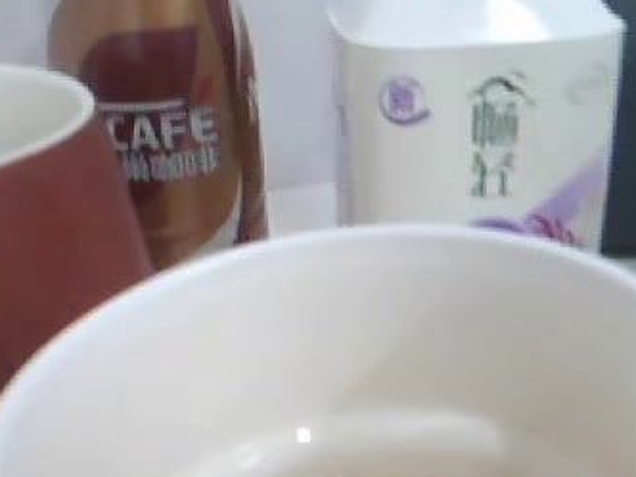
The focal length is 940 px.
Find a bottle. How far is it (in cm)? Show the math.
Pixel: (477, 58)
Opposite edges: (335, 77), (616, 104)
Span in pixels = sqrt((616 - 335)**2 + (104 - 77)**2) = 282 px
Real span ~ 5.6 cm
Distance from the camera = focal length * real span / span in pixels = 940 * 5.6 / 282 = 18.7 cm
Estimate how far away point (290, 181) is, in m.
0.38
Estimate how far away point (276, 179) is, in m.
0.38
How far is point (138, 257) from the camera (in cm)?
18.7
